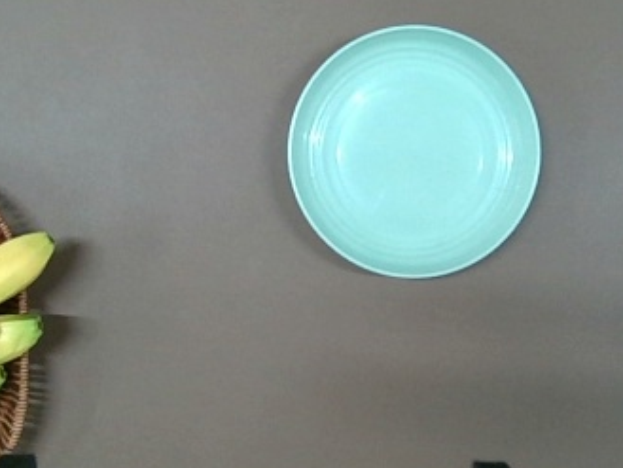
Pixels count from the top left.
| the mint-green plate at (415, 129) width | 0.20 m |
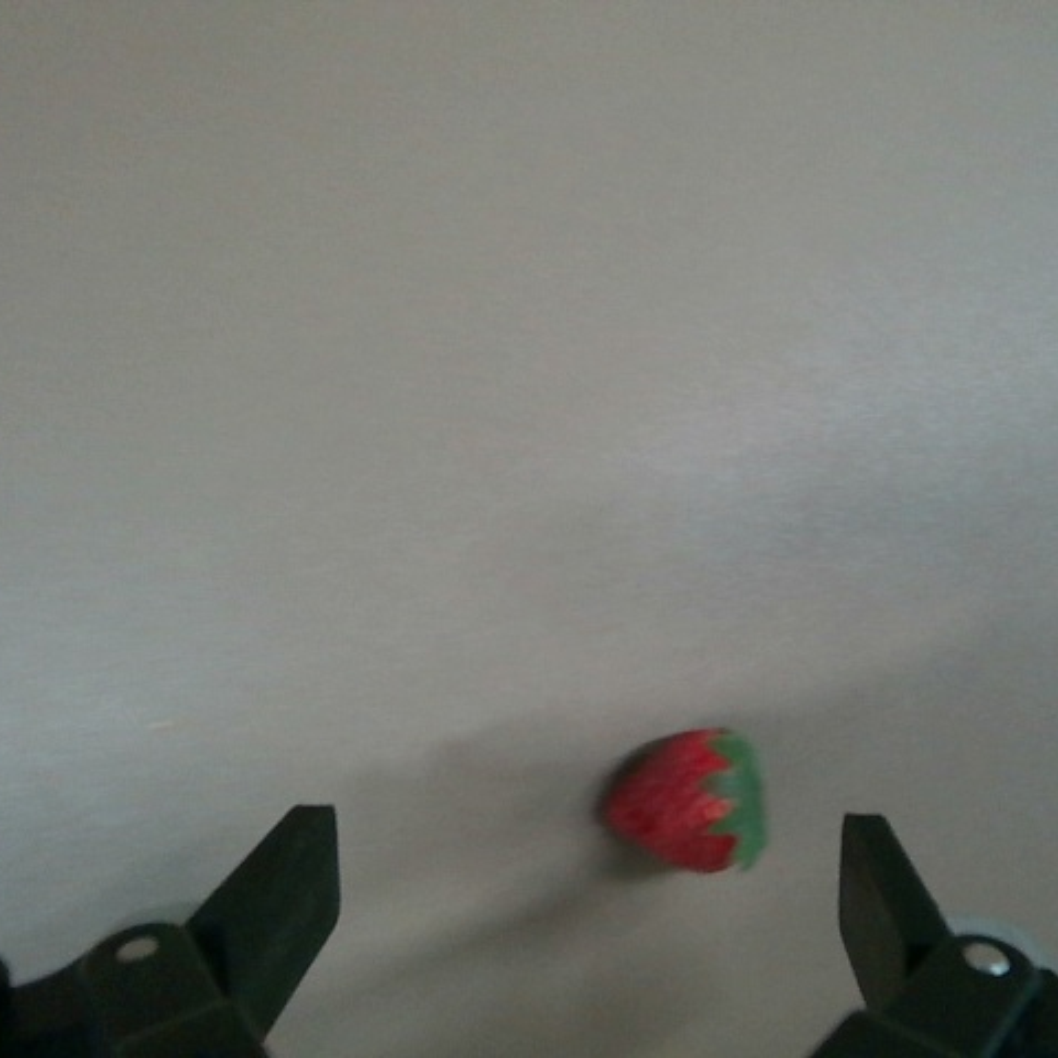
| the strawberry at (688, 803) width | 0.04 m |
